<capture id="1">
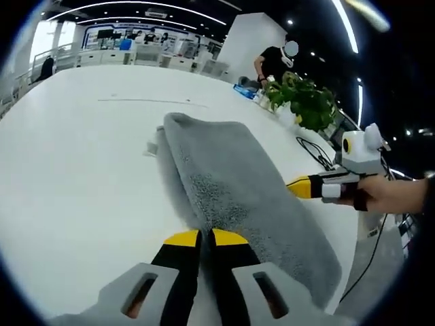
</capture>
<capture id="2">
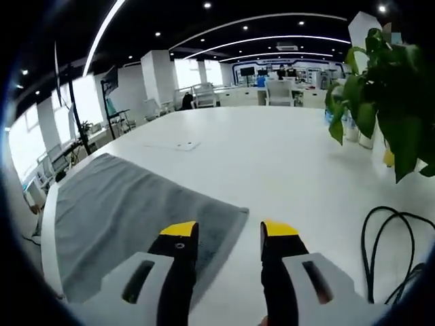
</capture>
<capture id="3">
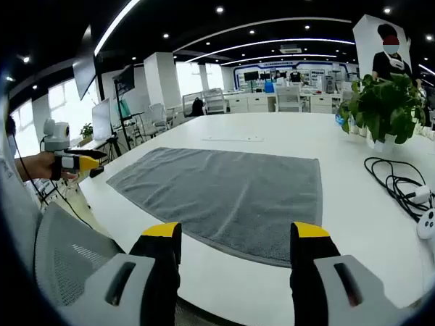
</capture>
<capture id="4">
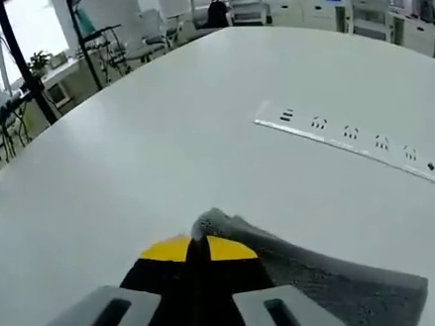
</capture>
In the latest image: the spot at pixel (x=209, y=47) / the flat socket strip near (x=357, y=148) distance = 52.7 cm
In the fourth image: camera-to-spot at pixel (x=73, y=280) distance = 13.6 cm
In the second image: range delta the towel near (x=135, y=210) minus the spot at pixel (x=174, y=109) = -271.6 cm
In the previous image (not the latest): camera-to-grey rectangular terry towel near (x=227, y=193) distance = 35.0 cm
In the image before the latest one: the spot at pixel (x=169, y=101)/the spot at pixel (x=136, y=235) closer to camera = the spot at pixel (x=136, y=235)
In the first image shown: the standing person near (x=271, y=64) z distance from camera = 118.4 cm
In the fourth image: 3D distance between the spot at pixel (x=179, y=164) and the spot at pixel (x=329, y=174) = 15.4 cm
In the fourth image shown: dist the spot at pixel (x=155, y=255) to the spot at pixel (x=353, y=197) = 16.2 cm
